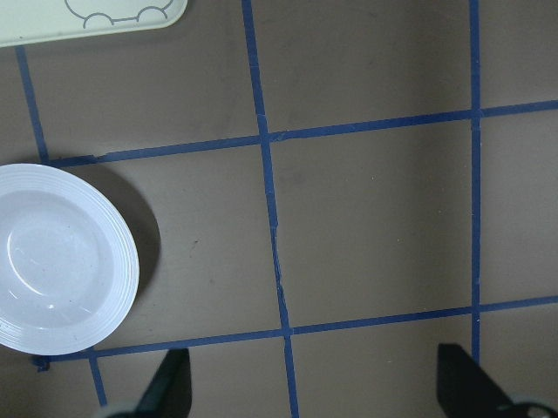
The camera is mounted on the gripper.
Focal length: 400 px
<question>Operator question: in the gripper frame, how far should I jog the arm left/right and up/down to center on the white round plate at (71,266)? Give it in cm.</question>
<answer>Go 25.8 cm to the left and 3.7 cm down.</answer>
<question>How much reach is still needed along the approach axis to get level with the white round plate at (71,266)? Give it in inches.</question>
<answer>12.2 in.</answer>
